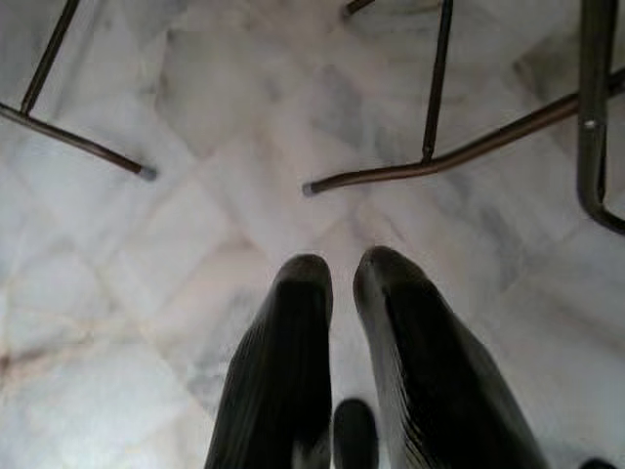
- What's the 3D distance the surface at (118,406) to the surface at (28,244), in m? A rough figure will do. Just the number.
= 0.39
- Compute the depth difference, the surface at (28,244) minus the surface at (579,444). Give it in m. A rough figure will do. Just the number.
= 0.20
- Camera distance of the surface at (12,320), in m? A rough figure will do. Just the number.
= 0.75
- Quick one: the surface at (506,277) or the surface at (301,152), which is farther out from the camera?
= surface at (301,152)
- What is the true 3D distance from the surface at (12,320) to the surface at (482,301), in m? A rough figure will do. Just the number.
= 0.87
